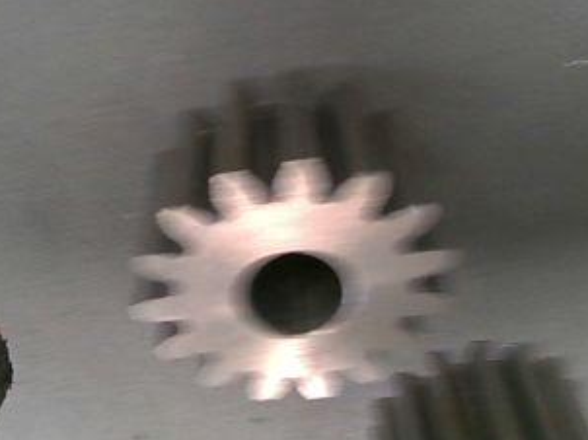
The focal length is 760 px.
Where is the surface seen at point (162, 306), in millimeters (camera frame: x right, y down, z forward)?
(-17, 11, 100)

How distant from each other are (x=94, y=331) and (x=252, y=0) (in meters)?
0.066

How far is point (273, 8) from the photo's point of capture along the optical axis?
10.0 centimetres

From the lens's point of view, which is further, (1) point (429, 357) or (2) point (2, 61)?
(1) point (429, 357)

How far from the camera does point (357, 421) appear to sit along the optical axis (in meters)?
0.151

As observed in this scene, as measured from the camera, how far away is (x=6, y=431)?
148 mm

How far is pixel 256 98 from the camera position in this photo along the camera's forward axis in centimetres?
10.7

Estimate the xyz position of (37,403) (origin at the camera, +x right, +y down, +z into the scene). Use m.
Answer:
(-0.048, 0.034, 0.144)

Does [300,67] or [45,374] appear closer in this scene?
[300,67]

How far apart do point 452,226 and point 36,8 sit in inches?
2.78

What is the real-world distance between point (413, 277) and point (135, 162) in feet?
0.146

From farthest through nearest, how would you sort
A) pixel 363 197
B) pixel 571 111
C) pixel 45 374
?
pixel 45 374 > pixel 571 111 > pixel 363 197

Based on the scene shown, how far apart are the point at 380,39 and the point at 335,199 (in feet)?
0.087

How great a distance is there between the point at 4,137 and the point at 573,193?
0.088 meters

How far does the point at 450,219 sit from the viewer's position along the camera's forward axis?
0.122 metres

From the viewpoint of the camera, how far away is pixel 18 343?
0.439 ft

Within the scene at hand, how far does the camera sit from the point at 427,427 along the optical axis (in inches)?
5.34

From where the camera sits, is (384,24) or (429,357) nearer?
(384,24)

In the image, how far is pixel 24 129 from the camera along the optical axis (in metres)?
0.109

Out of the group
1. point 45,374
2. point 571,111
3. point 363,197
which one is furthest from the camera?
point 45,374

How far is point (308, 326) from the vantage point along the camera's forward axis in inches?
4.08

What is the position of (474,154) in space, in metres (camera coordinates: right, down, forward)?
(0.028, -0.010, 0.115)
